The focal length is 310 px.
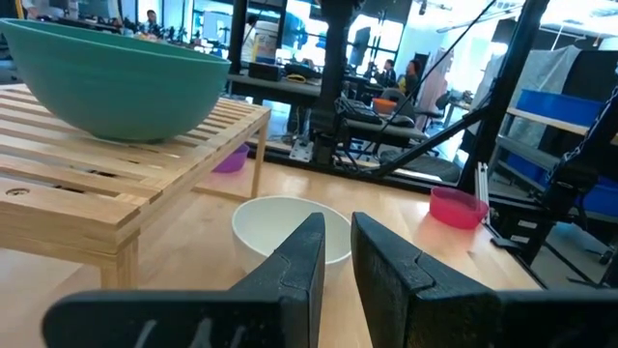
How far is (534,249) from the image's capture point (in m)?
0.799

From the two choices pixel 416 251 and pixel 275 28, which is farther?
pixel 275 28

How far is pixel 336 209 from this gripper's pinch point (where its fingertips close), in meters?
0.489

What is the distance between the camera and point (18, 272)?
31.8 centimetres

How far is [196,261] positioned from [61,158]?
219mm

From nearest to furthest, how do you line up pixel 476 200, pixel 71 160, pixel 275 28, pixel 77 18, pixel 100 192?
pixel 100 192 → pixel 71 160 → pixel 476 200 → pixel 275 28 → pixel 77 18

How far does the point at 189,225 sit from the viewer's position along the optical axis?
0.452 meters

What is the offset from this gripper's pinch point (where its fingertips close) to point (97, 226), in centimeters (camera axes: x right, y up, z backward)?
(-11.2, -0.5, -3.8)

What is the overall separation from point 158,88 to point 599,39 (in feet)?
16.150

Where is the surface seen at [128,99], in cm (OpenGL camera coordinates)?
(-12.1, 5.2, -20.6)

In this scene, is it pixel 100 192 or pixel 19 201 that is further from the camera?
pixel 100 192

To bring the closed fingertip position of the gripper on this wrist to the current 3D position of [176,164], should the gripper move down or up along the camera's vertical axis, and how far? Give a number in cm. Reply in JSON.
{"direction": "up", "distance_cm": 2.8}

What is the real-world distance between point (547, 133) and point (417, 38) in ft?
7.146

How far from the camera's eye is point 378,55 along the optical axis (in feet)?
13.932

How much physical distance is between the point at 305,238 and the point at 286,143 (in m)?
0.809

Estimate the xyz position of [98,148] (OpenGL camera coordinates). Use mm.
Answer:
(-153, 21, -223)

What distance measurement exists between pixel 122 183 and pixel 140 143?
73 mm

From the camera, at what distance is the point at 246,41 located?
4.274ft

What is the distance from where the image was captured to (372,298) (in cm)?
8.2

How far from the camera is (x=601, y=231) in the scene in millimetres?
2643

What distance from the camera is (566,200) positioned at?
770 millimetres

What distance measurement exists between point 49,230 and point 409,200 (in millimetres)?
665

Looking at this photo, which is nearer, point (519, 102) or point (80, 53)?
point (80, 53)

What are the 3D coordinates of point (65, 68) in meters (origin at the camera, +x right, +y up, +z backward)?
(-0.150, 0.066, -0.188)

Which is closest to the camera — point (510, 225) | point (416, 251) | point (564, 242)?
point (416, 251)

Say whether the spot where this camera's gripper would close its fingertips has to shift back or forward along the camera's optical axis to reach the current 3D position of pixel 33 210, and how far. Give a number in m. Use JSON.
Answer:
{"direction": "forward", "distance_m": 0.037}

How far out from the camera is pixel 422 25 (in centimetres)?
426.0
